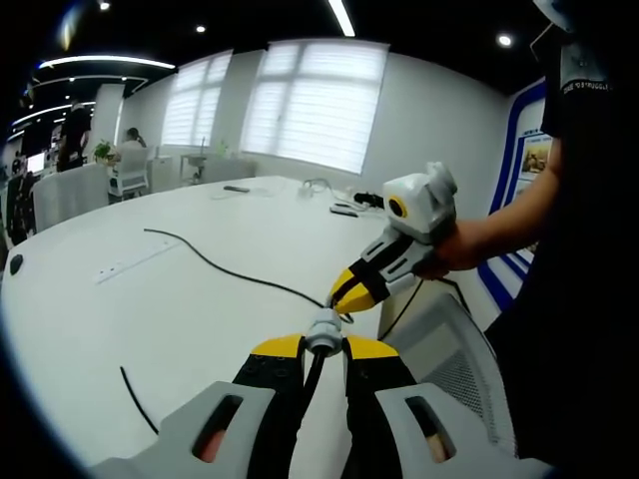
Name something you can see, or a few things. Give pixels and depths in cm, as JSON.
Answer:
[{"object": "gland", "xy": [323, 333], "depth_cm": 11.2}]

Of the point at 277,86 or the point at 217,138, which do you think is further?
the point at 217,138

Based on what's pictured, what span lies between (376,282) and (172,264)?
0.48 m

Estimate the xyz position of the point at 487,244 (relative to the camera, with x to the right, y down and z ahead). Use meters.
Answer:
(0.217, 0.004, 0.215)

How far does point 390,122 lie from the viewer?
203.6cm

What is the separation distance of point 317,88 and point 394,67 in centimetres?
103.8

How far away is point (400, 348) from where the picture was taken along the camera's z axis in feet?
1.05

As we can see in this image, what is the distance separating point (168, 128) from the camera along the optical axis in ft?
10.46

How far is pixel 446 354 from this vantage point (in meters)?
0.23

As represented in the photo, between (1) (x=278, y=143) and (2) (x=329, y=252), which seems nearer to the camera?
(2) (x=329, y=252)

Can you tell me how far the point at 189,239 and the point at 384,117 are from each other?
7.664 ft

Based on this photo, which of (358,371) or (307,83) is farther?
(307,83)

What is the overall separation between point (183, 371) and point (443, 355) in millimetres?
384

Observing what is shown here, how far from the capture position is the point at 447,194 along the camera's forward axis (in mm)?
189

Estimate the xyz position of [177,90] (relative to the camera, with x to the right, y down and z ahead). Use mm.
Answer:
(-3180, -3314, 2868)

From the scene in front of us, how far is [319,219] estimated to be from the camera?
3.417 ft

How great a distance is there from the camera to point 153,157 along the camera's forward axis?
8.287ft

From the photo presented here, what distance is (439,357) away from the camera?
0.24 meters
